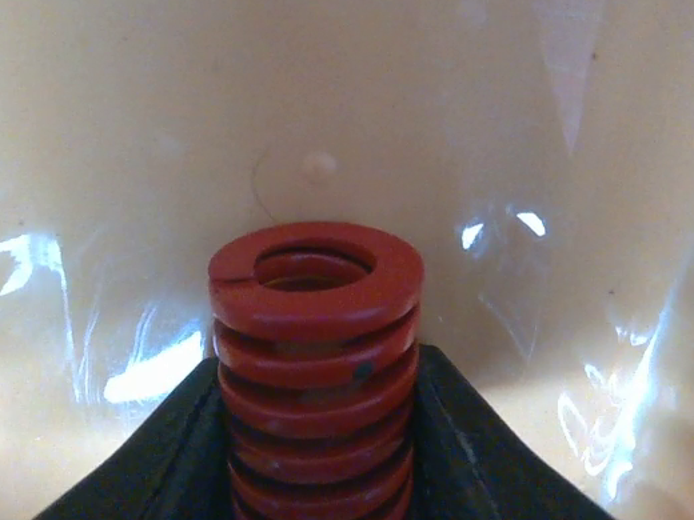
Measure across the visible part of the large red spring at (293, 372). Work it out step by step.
Real size ~ 2.9 cm
Endpoints: (219, 372), (415, 372)
Size in pixels = 415 - 219 = 196 px
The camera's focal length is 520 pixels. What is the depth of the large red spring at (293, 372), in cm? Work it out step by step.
Distance from the camera = focal length * real size / size in pixels = 520 * 2.9 / 196 = 7.7 cm
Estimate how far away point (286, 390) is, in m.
0.070
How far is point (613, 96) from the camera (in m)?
0.081
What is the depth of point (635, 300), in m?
0.092
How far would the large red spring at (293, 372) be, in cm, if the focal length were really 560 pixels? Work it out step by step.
Distance from the camera = focal length * real size / size in pixels = 560 * 2.9 / 196 = 8.3 cm
